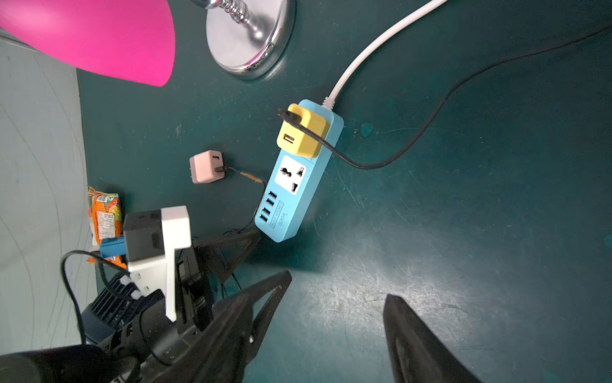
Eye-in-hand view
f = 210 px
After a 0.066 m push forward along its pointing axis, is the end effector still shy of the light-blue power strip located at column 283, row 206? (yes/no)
yes
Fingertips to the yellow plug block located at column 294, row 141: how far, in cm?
14.9 cm
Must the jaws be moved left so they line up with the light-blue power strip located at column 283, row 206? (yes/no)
yes
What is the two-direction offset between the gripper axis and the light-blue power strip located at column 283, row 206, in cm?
3.4 cm left, 4.7 cm down
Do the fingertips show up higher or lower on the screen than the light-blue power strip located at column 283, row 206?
lower
